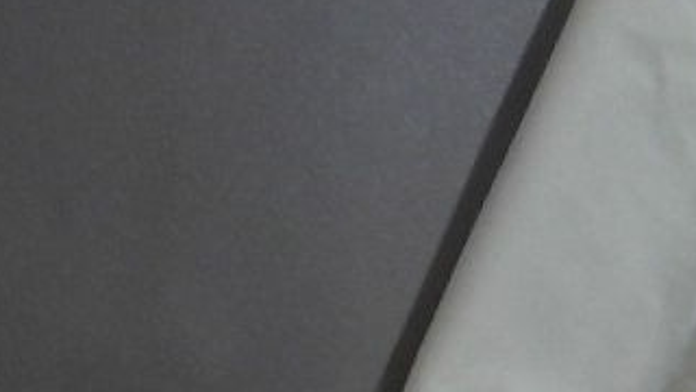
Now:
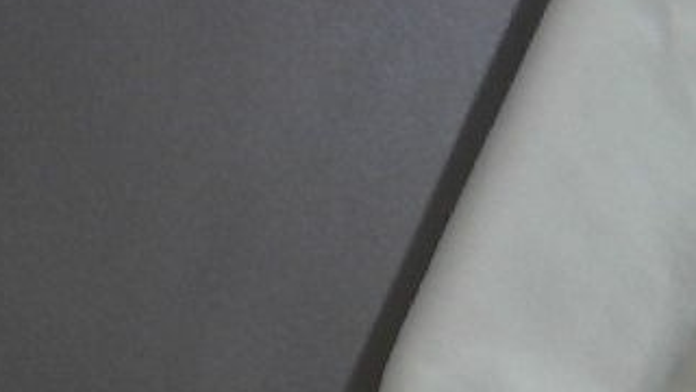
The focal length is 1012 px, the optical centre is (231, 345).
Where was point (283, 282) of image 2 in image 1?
[313, 310]
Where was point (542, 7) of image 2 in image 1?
[546, 57]
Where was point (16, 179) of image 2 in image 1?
[75, 220]
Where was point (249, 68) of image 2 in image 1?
[282, 117]
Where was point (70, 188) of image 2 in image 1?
[123, 227]
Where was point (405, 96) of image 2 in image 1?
[423, 141]
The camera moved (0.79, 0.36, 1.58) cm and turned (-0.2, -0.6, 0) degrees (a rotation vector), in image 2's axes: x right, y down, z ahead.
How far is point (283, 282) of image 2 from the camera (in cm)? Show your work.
In image 1: (313, 310)
Lens distortion: small
Corrected for the turn = (313, 310) rotated by (0.2, 0.6, 0) degrees = (324, 306)
Shift in x = 324 - 283 = 41 px
Pixels from centre = 324 - 231 = 93 px
Depth = (focal length * move right - pixels from centre * move ahead) / shift = (1012 * 0.79 - 93 * 1.58) / 41 = (799.48 - 146.94) / 41 = 652.54 / 41 = 15.9 cm
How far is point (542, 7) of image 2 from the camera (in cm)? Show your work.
In image 1: (546, 57)
Lens distortion: small
Corrected for the turn = (546, 57) rotated by (0.2, 0.6, 0) degrees = (558, 52)
Shift in y = 52 - 7 = 45 px
Pixels from centre = 52 - 345 = -293 px
Depth = (focal length * move down - pixels from centre * move ahead) / shift = (1012 * 0.36 - (-293) * 1.58) / 45 = (364.32 - (-462.94)) / 45 = 827.26 / 45 = 18.4 cm
